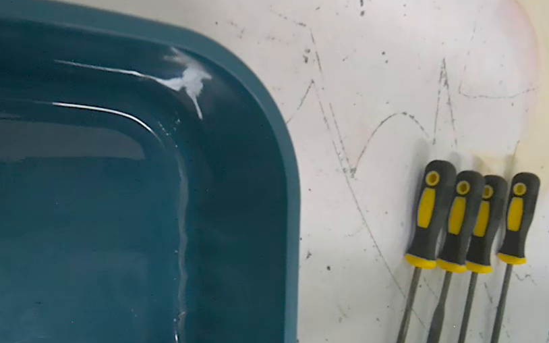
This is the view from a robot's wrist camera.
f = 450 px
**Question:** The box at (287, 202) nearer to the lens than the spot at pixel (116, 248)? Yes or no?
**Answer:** yes

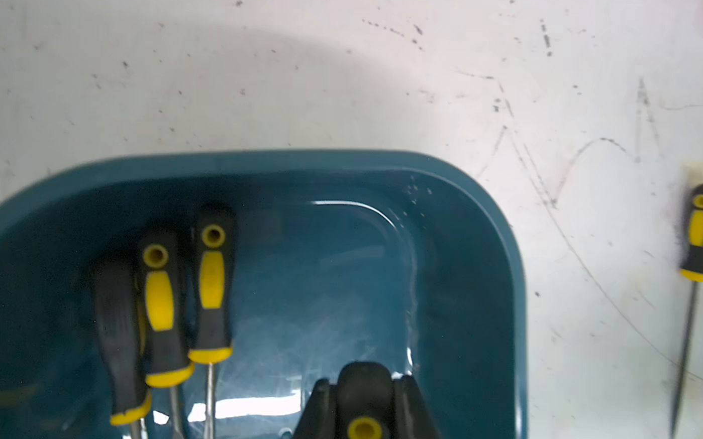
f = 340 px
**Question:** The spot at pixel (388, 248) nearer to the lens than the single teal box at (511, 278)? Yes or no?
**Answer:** no

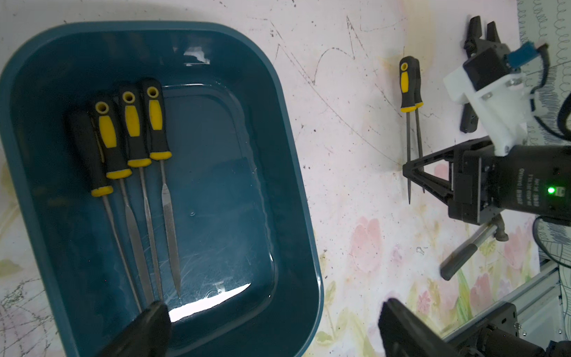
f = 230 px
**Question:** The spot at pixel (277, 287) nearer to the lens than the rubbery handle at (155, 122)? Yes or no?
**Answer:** no

